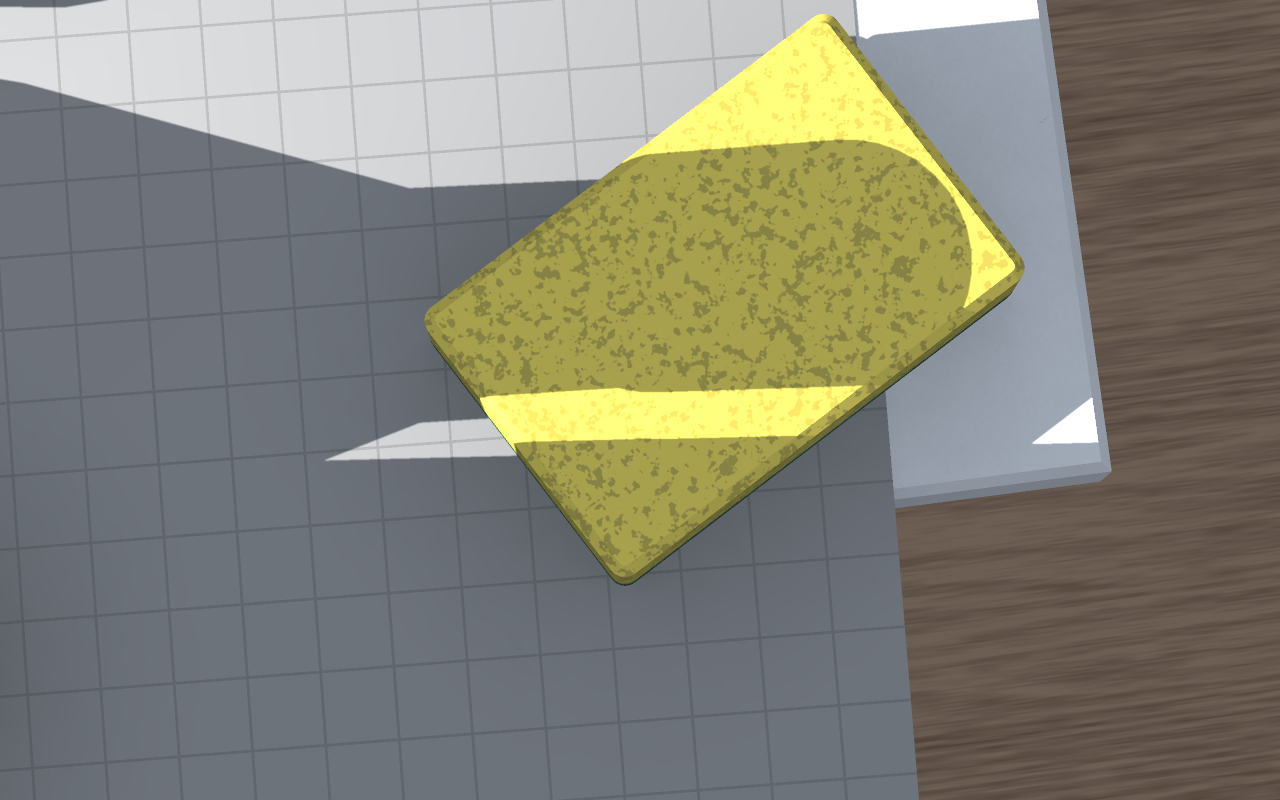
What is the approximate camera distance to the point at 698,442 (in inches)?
38.28

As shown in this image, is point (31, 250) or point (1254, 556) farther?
point (1254, 556)

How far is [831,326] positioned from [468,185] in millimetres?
82

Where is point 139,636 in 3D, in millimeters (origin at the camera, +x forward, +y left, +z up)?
(1000, 96, -45)

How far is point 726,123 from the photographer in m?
0.978

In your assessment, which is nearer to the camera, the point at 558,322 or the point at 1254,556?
the point at 558,322

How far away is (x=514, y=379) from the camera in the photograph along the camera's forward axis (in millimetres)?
973

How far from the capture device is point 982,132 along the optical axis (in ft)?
3.314

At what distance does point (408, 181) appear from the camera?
3.309ft

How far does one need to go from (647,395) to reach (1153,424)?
0.712 meters

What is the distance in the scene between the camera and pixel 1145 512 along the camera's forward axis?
1.664 meters

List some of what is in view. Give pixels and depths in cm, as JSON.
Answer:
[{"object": "sponge", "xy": [724, 299], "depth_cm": 97.5}]

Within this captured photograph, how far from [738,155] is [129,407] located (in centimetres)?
12.9

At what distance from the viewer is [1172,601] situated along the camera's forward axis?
1.661 m

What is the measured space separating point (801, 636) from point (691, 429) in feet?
0.175

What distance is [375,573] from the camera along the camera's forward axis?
1.002m

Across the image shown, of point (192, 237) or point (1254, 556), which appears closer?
point (192, 237)

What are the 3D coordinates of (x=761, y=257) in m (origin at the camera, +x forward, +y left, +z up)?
(0.975, -0.023, 0.027)
